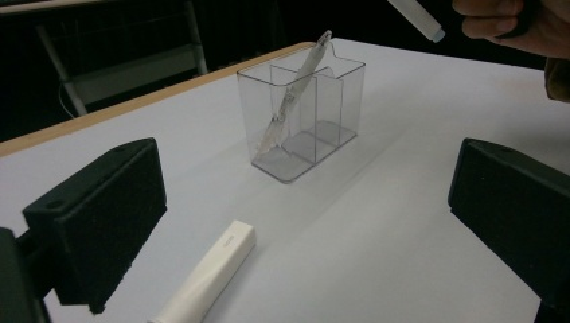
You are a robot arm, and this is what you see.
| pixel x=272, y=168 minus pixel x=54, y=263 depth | 0.245 metres |
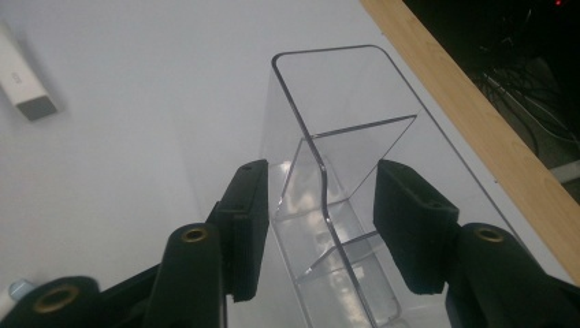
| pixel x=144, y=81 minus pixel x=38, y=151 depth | 0.046 metres |
